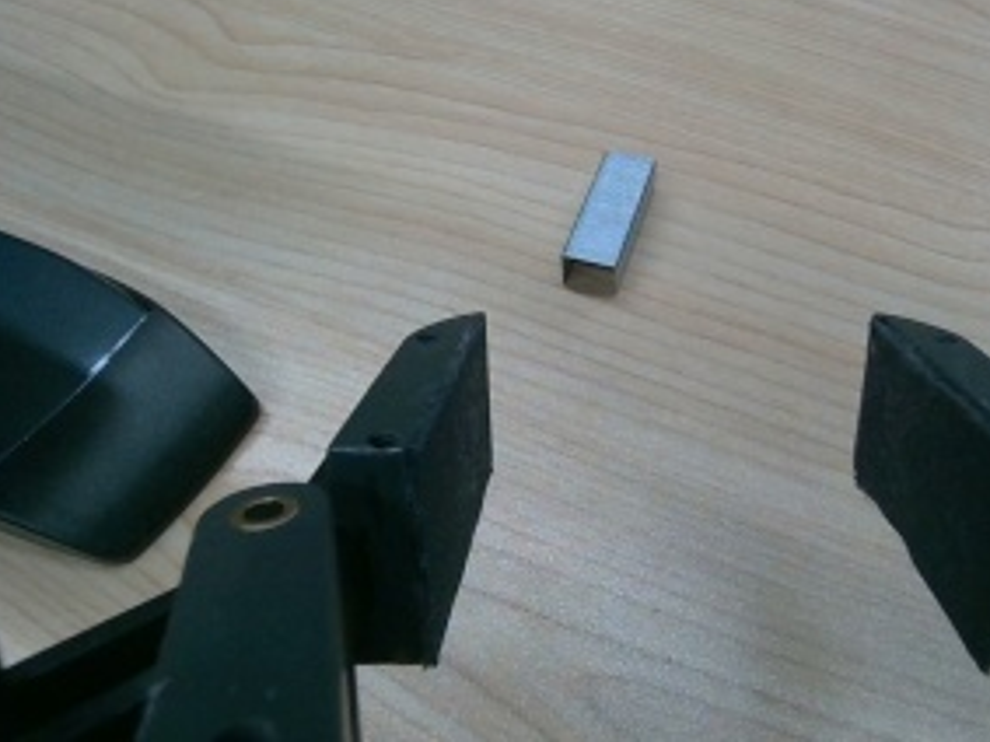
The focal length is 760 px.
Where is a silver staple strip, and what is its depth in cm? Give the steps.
Pixel: (603, 232)
Edges: (581, 212), (634, 232)
Span in the image = √((634 - 581)² + (232 - 212)²) = 57 px
True span ≈ 1.3 cm
Distance = focal length · true span / span in the image = 760 · 1.3 / 57 = 17.3 cm
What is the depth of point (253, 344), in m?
0.162
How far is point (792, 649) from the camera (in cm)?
12.5
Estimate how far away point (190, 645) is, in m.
0.052
